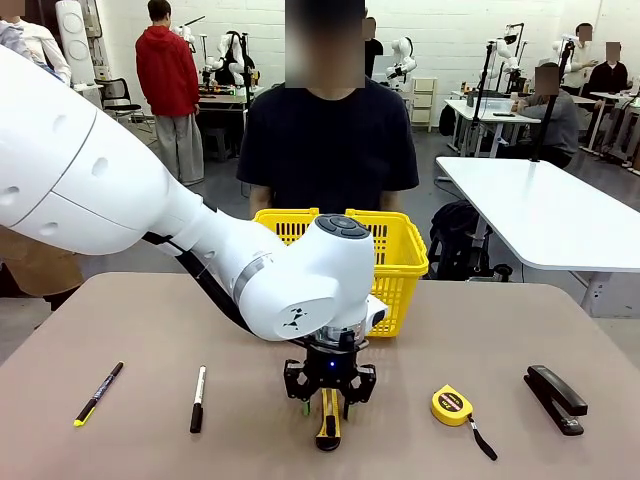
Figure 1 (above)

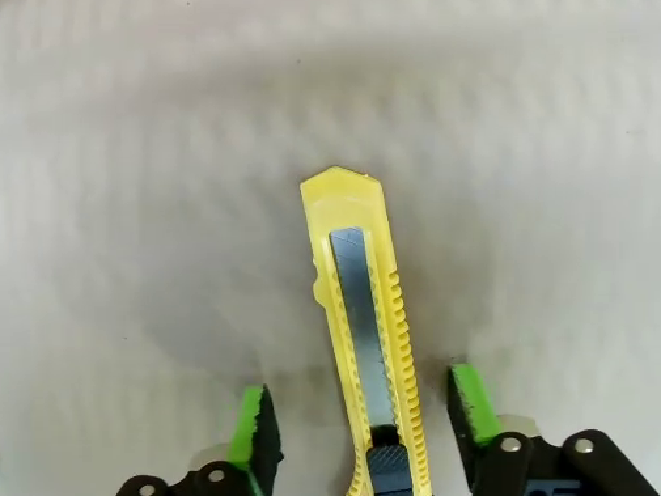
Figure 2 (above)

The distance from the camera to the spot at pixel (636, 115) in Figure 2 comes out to 4.8 inches.
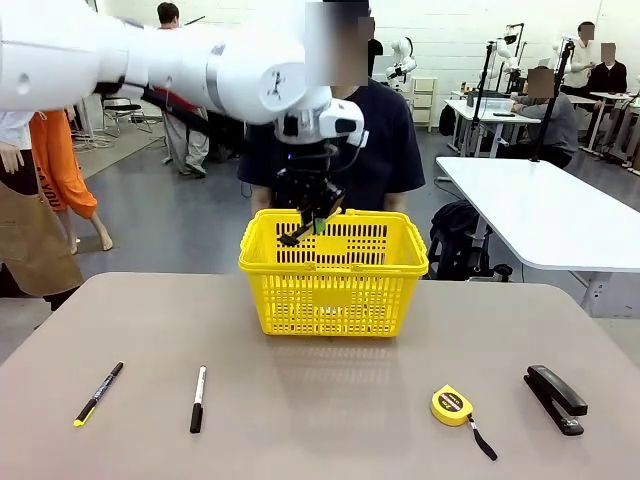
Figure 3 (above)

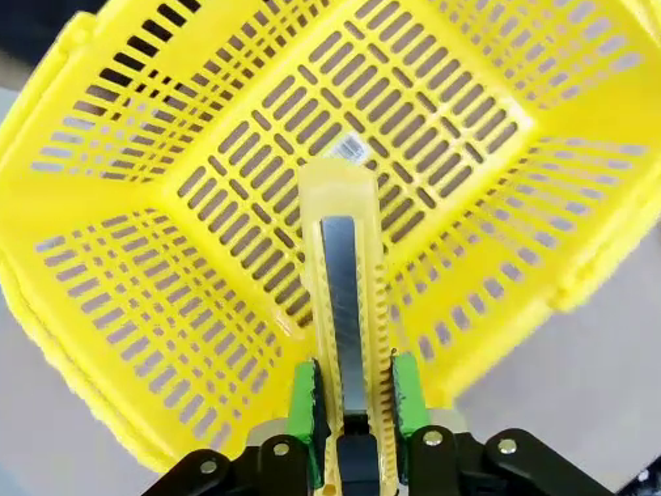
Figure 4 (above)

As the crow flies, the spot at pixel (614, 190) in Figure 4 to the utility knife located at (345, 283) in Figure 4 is 6.3 inches.
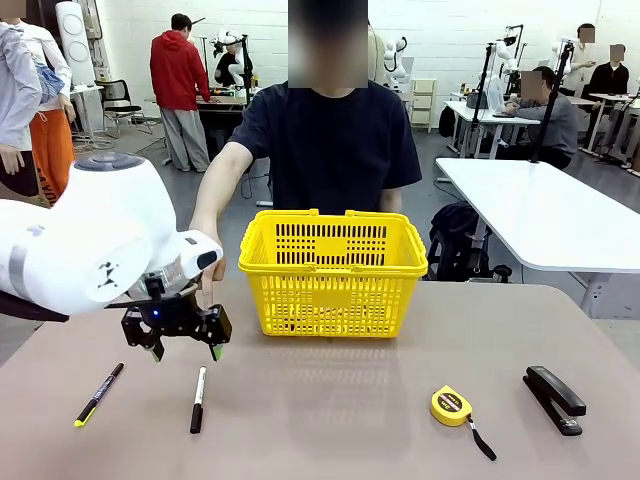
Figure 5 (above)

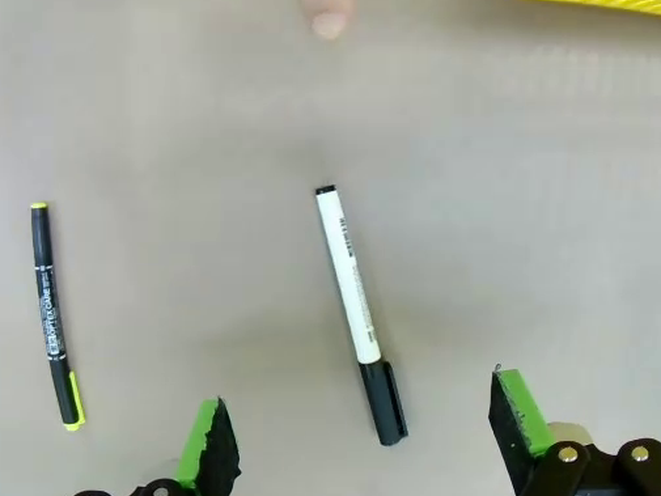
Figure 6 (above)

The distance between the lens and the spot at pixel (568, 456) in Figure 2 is 3.5 inches.
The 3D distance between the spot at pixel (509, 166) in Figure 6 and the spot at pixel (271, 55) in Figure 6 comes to 5.1 inches.
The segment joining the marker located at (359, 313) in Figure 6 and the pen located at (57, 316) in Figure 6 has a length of 6.6 inches.
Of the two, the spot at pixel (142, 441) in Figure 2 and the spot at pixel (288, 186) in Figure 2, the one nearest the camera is the spot at pixel (288, 186) in Figure 2.
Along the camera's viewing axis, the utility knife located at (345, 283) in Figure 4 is 4.8 inches out.
